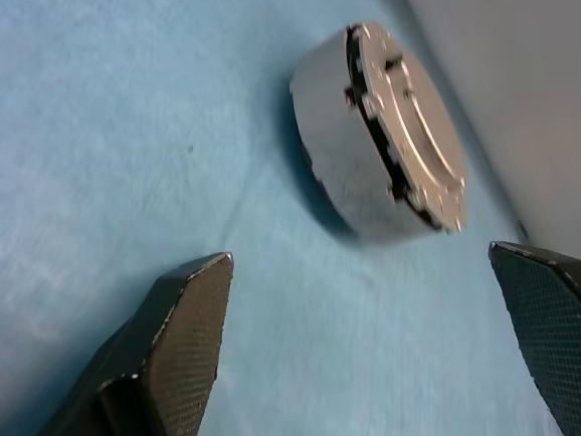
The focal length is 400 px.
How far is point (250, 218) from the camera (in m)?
0.122
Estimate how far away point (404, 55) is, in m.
0.153
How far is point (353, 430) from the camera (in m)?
0.135
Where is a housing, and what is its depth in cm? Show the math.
Position in the image: (342, 154)
Edge pixels: (331, 35), (422, 234)
Apparent span = sqrt((422 - 331)^2 + (234 - 35)^2) = 219 px
Physical span: about 8.0 cm
Depth = focal length * physical span / apparent span = 400 * 8.0 / 219 = 14.6 cm
